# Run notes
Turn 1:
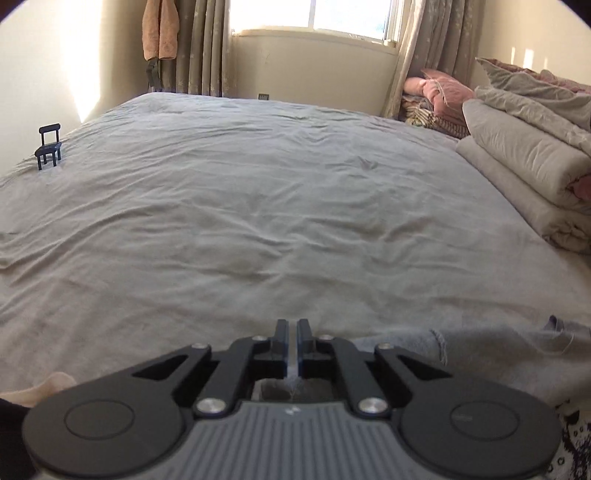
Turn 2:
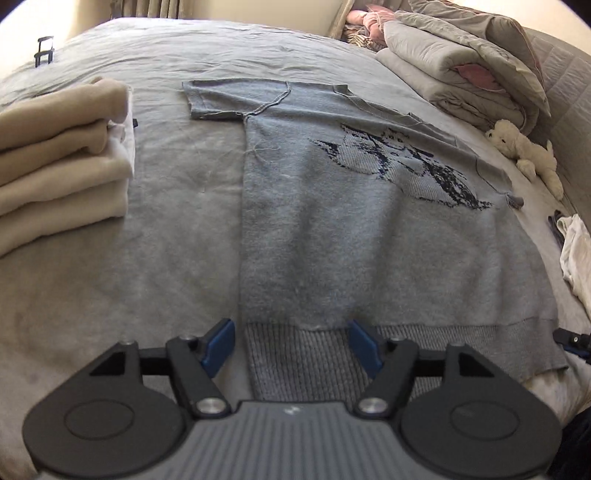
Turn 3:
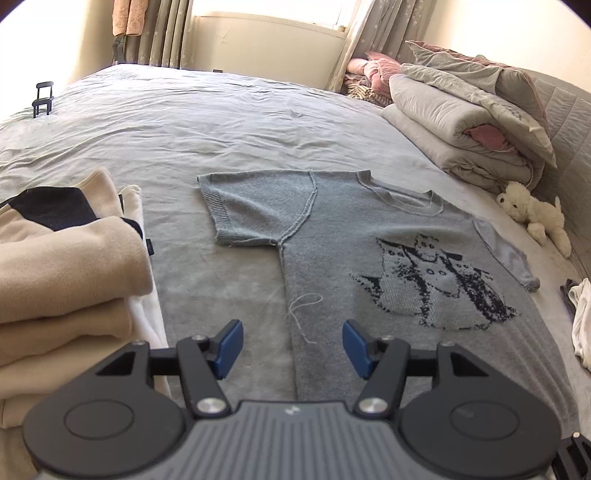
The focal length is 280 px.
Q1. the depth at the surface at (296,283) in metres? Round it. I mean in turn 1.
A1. 0.28

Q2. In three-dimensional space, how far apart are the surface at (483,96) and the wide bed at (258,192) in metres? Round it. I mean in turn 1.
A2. 0.91

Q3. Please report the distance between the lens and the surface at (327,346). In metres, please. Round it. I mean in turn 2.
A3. 0.16

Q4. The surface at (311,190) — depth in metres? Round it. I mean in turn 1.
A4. 0.44

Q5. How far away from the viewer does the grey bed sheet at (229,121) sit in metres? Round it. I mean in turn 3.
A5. 0.58

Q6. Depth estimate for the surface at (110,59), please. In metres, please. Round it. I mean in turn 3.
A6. 1.47

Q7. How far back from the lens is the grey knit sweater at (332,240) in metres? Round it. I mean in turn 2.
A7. 0.21

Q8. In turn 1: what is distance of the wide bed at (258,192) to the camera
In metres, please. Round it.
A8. 0.42

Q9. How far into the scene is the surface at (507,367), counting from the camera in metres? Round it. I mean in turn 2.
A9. 0.17

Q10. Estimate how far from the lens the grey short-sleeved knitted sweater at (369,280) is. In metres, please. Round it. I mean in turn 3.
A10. 0.29

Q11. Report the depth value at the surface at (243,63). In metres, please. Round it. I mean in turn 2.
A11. 0.47

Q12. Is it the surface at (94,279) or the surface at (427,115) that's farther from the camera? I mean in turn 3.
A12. surface at (427,115)

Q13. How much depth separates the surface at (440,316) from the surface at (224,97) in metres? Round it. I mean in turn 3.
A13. 0.50

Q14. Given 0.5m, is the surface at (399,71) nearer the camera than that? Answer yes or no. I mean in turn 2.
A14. No.

